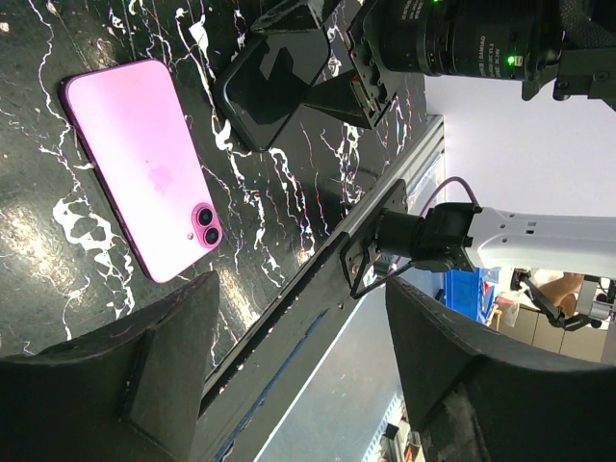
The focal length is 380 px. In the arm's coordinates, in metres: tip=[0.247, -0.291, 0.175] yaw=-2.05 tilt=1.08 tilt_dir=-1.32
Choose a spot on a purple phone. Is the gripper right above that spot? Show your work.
Purple phone: pixel (125, 110)
Going straight down, the gripper lands at: (101, 227)
Gap right in the image ≈ 0.018 m
Gap up in the image ≈ 0.074 m
Image right, in the arm's axes = (cos(yaw), sin(yaw)) = (cos(-2.05), sin(-2.05)) = (-0.461, -0.887)
Image up, in the arm's axes = (-sin(yaw), cos(yaw)) = (0.887, -0.461)
Move = gap right · image right + gap up · image up = 0.018 · (-0.461, -0.887) + 0.074 · (0.887, -0.461) = (0.057, -0.050) m
New position = tip + move = (0.247, -0.291) + (0.057, -0.050) = (0.304, -0.341) m
Length of the move = √(0.057² + (-0.050)²) = 0.076 m
Lined up (within 0.02 m)? 0.076 ≥ 0.02, so no
